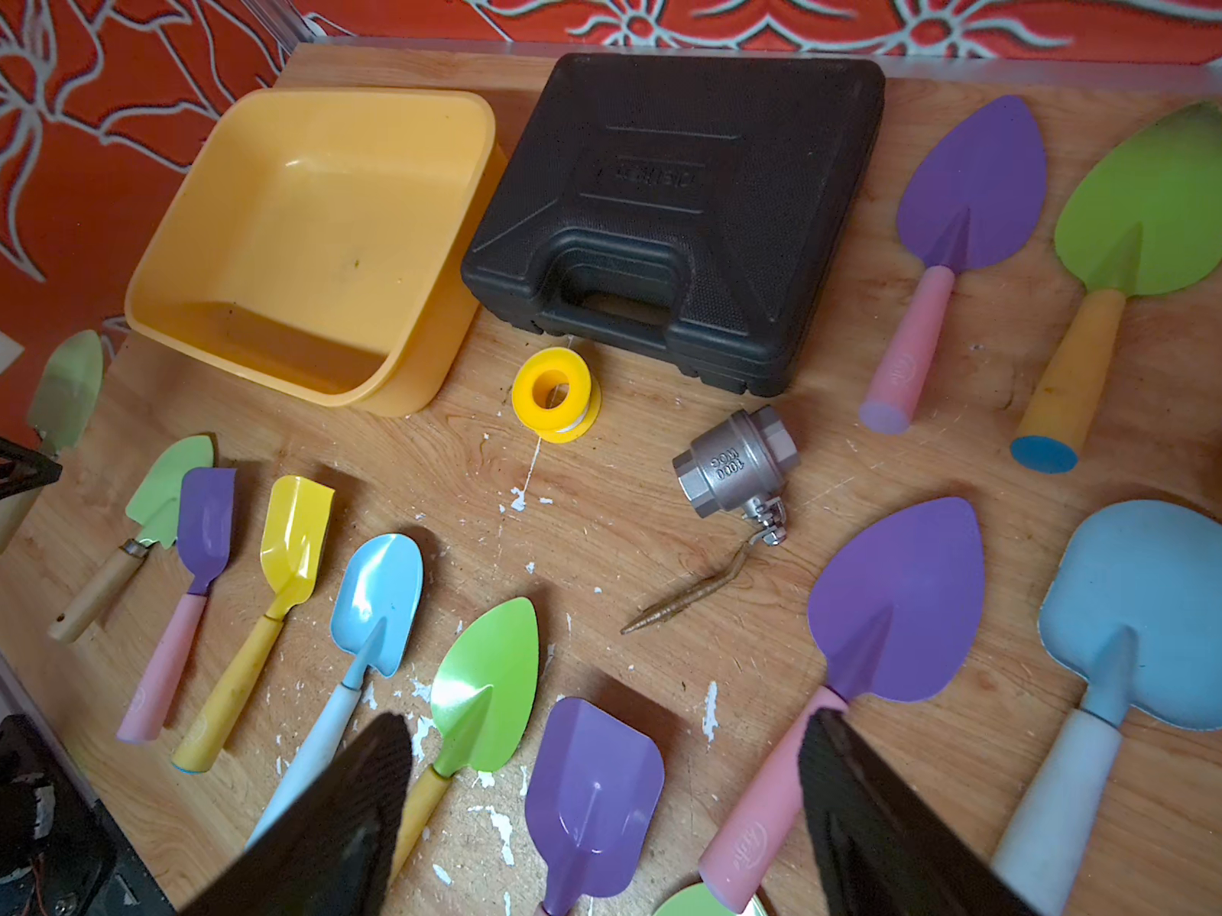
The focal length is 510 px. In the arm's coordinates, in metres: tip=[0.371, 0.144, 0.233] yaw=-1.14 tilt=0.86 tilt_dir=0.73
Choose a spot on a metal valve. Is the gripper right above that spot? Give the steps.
Metal valve: at (737, 460)
Going straight down, the gripper lands at: (734, 680)
Gap right in the image ≈ 0.014 m
Gap up in the image ≈ 0.105 m
Image right, in the arm's axes = (cos(yaw), sin(yaw)) = (cos(-1.14), sin(-1.14)) = (0.418, -0.909)
Image up, in the arm's axes = (-sin(yaw), cos(yaw)) = (0.909, 0.418)
Move = gap right · image right + gap up · image up = 0.014 · (0.418, -0.909) + 0.105 · (0.909, 0.418) = (0.101, 0.031) m
Goal = tip + move = (0.371, 0.144) + (0.101, 0.031) = (0.472, 0.175) m
Distance to move = √(0.101² + 0.031²) = 0.106 m
Lined up (within 0.02 m)? 0.106 ≥ 0.02, so no
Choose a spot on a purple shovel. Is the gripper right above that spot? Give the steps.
Purple shovel: at (898, 605)
Going straight down, the gripper lands at: (734, 680)
Gap right in the image ≈ 0.087 m
Gap up in the image ≈ 0.036 m
Image right, in the arm's axes = (cos(yaw), sin(yaw)) = (cos(-1.14), sin(-1.14)) = (0.418, -0.909)
Image up, in the arm's axes = (-sin(yaw), cos(yaw)) = (0.909, 0.418)
Move = gap right · image right + gap up · image up = 0.087 · (0.418, -0.909) + 0.036 · (0.909, 0.418) = (0.069, -0.064) m
Goal = tip + move = (0.371, 0.144) + (0.069, -0.064) = (0.440, 0.080) m
Distance to move = √(0.069² + (-0.064)²) = 0.094 m
Lined up (within 0.02 m)? 0.094 ≥ 0.02, so no
